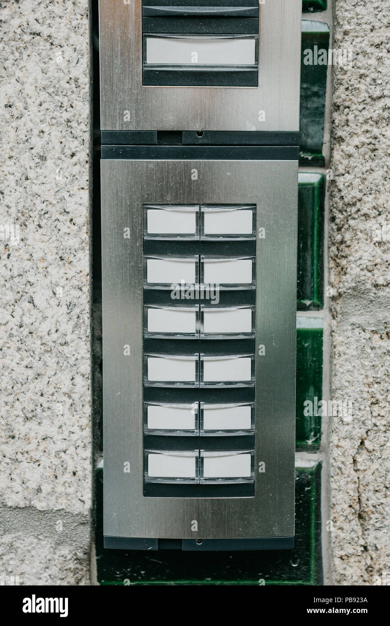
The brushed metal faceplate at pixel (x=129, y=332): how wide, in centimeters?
12cm
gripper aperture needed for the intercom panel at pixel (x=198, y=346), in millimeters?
116mm
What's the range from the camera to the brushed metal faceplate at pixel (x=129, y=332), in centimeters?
42cm
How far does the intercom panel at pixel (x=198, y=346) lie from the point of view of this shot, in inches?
16in
